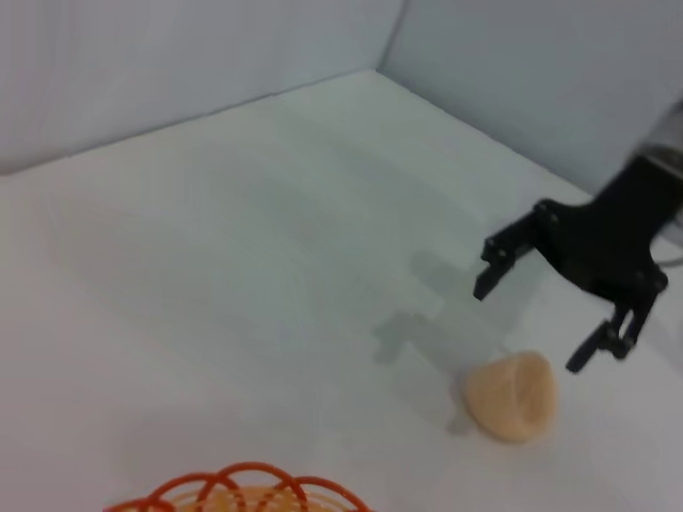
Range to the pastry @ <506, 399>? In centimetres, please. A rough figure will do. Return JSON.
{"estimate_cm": 41}

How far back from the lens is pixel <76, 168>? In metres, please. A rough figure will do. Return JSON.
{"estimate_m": 0.48}

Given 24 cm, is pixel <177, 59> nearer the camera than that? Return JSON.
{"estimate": false}

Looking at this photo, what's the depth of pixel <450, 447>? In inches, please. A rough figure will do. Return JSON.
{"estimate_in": 16}

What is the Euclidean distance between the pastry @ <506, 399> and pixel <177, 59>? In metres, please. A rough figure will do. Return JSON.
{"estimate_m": 0.37}

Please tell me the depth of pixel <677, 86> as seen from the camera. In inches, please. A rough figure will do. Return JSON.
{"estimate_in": 31}

